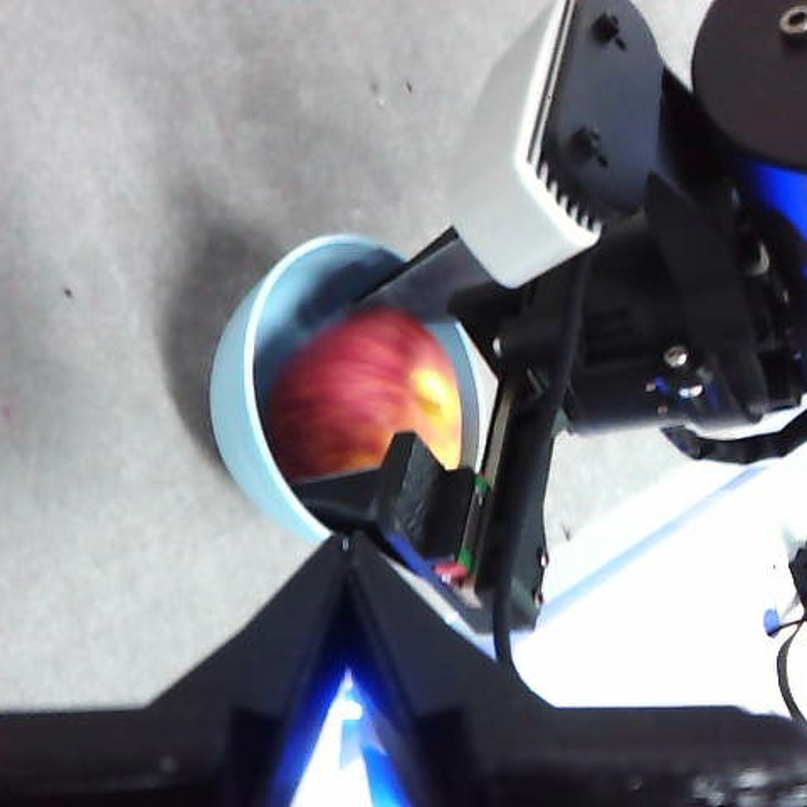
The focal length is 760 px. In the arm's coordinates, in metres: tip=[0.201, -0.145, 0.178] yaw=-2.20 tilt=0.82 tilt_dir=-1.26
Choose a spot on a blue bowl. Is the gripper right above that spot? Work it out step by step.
Blue bowl: at (308, 290)
Where the gripper would land: (82, 607)
Error right in the image ≈ 0.060 m
Error up in the image ≈ 0.113 m
Image right, in the arm's axes = (cos(yaw), sin(yaw)) = (cos(-2.20), sin(-2.20)) = (-0.589, -0.808)
Image up, in the arm's axes = (-sin(yaw), cos(yaw)) = (0.808, -0.589)
Move = error right × image right + error up × image up = 0.060 × (-0.589, -0.808) + 0.113 × (0.808, -0.589) = (0.056, -0.115) m
Goal = tip + move = (0.201, -0.145) + (0.056, -0.115) = (0.257, -0.260) m
Length of the move = √(0.056² + (-0.115)²) = 0.128 m
Lined up (within 0.02 m)? 0.128 ≥ 0.02, so no
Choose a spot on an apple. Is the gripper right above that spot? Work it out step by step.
Apple: at (372, 379)
Where the gripper would land: (82, 607)
Error right in the image ≈ 0.073 m
Error up in the image ≈ 0.074 m
Image right, in the arm's axes = (cos(yaw), sin(yaw)) = (cos(-2.20), sin(-2.20)) = (-0.589, -0.808)
Image up, in the arm's axes = (-sin(yaw), cos(yaw)) = (0.808, -0.589)
Move = error right × image right + error up × image up = 0.073 × (-0.589, -0.808) + 0.074 × (0.808, -0.589) = (0.017, -0.103) m
Goal = tip + move = (0.201, -0.145) + (0.017, -0.103) = (0.218, -0.248) m
Length of the move = √(0.017² + (-0.103)²) = 0.104 m
Lined up (within 0.02 m)? 0.104 ≥ 0.02, so no
